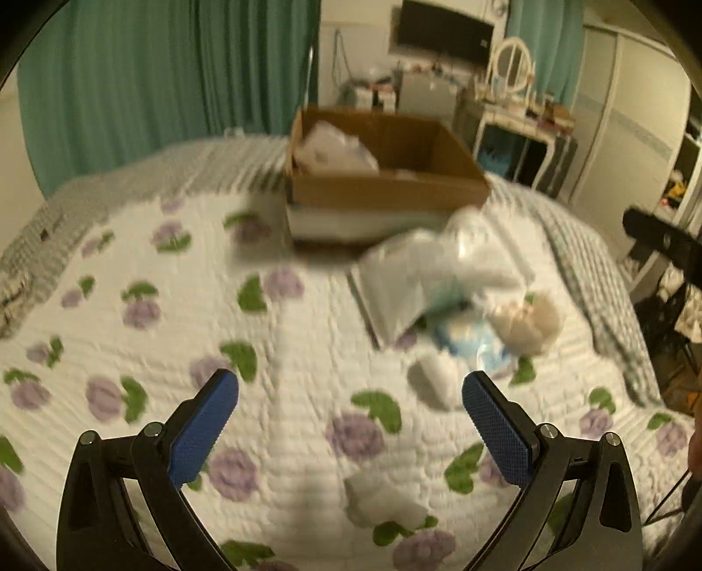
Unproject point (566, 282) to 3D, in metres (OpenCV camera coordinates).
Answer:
(0.319, -0.019, 0.302)

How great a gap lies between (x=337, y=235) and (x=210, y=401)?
0.754ft

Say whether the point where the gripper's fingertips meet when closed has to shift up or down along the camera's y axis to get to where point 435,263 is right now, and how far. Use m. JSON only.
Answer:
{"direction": "up", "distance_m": 0.062}

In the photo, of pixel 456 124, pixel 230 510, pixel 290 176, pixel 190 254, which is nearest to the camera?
pixel 230 510

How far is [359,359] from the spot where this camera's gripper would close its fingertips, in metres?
0.114

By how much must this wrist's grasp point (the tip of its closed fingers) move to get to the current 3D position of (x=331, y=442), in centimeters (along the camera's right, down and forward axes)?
(-1.3, 8.1, 6.1)

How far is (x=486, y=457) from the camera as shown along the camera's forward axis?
0.587 ft

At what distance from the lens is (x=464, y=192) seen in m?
0.248

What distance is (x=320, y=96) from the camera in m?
1.639

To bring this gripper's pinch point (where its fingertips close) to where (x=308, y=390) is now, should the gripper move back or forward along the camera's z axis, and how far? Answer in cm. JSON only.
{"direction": "forward", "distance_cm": 8.3}

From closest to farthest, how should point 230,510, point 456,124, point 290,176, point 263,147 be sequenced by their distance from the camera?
1. point 230,510
2. point 290,176
3. point 263,147
4. point 456,124

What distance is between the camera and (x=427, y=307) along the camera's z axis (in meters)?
0.244

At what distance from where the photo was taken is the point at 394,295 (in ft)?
0.800

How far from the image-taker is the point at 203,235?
11.80 inches

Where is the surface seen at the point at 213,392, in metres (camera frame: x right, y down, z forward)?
(-0.050, 0.036, 0.086)

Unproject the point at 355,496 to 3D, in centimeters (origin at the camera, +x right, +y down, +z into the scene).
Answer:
(0.5, 15.6, 16.7)

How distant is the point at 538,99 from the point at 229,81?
2.520m

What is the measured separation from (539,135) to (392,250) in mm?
2156

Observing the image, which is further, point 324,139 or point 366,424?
point 324,139

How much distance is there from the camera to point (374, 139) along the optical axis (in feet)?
1.190

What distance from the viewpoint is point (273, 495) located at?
163 mm

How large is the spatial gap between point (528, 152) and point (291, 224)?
256.4 centimetres

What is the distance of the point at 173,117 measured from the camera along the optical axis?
3.826ft

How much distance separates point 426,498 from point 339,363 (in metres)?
0.142

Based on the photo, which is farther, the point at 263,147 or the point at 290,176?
the point at 263,147

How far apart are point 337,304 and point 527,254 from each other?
0.936 feet

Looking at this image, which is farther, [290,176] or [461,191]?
[461,191]
